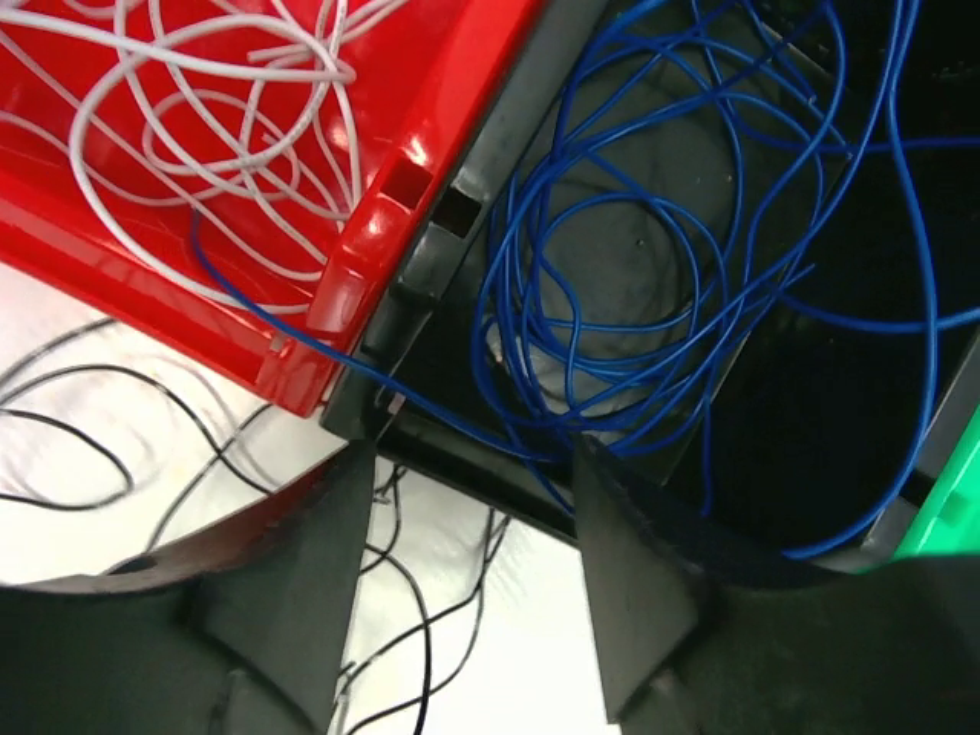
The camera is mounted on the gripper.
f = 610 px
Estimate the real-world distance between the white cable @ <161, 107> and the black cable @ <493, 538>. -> About 6.4 inches
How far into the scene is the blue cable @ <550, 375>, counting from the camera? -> About 7.7 inches
